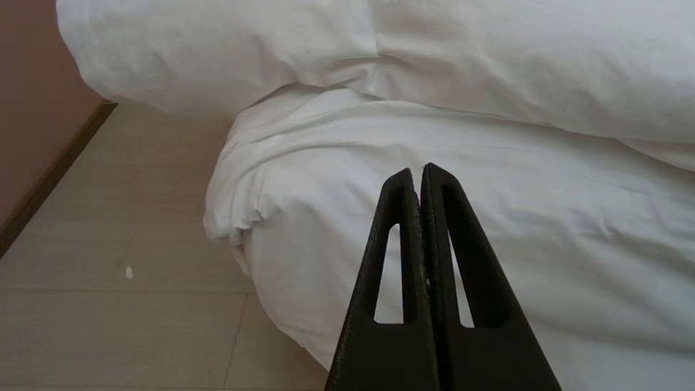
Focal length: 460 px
Pixel (57,157) and pixel (314,390) differ in depth, and the closer of them is pixel (314,390).
Pixel (134,124) is at a depth of 136.7 centimetres.
The range from the camera to pixel (0,65) is 109.3 centimetres.
Weighing pixel (521,25) against pixel (304,147) for camera distance, the nearer is pixel (521,25).
The distance from the camera to pixel (521,143) is 36.8 centimetres.
Pixel (304,147) and pixel (0,65) sit about 105.7 centimetres from each other.
